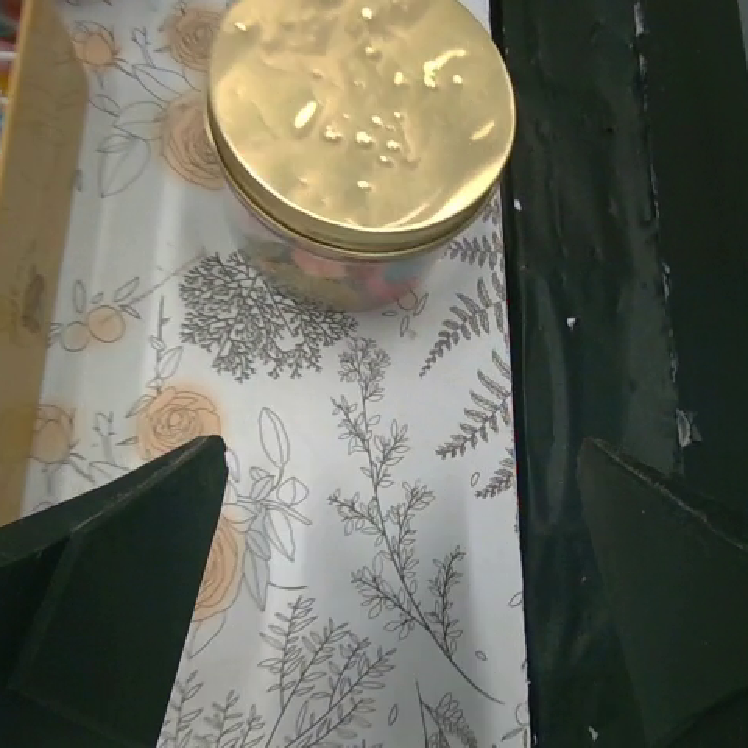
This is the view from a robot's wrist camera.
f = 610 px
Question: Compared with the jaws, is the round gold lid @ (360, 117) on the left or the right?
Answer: left

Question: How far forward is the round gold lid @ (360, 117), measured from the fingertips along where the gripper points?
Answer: 7.3 centimetres

